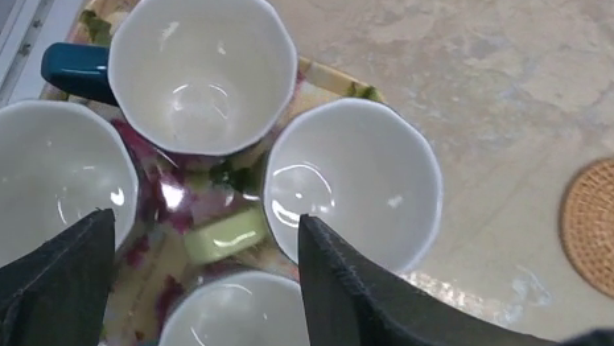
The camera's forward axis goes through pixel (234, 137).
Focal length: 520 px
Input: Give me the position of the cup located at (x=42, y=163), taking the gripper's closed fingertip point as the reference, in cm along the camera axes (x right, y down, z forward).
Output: (-7.7, -1.3, 8.0)
